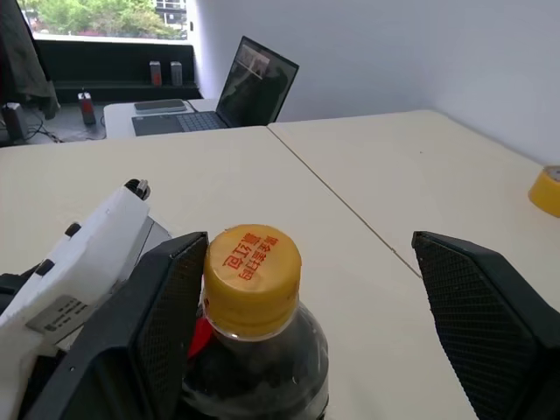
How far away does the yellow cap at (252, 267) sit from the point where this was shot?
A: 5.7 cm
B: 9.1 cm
B
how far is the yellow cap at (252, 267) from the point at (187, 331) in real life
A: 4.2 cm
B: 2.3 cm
B
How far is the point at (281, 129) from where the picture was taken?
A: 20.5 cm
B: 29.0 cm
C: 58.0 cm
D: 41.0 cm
C
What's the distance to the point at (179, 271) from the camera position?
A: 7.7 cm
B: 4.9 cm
A
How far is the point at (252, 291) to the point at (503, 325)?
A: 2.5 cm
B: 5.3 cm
B
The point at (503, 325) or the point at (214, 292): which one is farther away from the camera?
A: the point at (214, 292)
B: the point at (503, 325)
A
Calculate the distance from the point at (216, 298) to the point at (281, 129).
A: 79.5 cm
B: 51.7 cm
B
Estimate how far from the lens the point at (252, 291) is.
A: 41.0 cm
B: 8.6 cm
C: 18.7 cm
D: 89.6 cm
B
